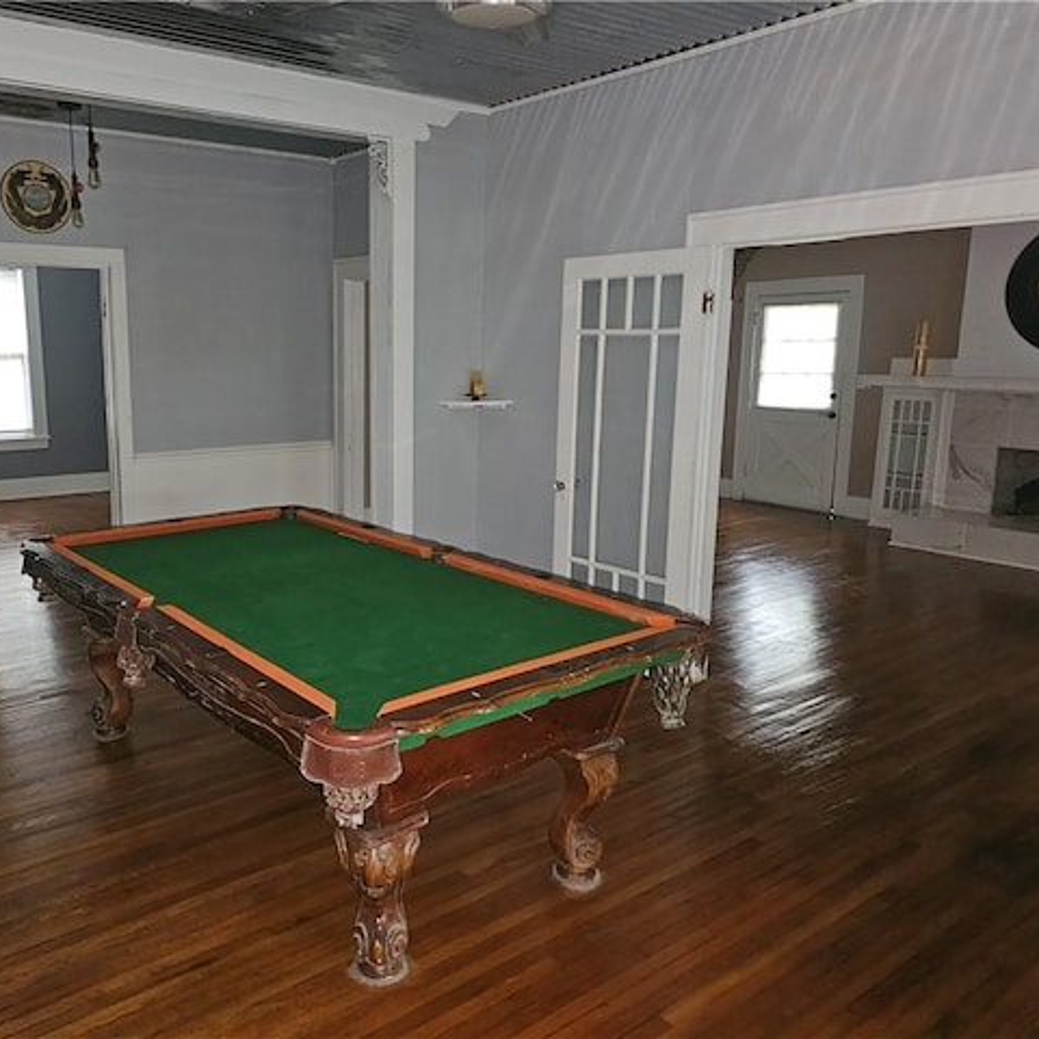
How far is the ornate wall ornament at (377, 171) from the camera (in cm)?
454.7
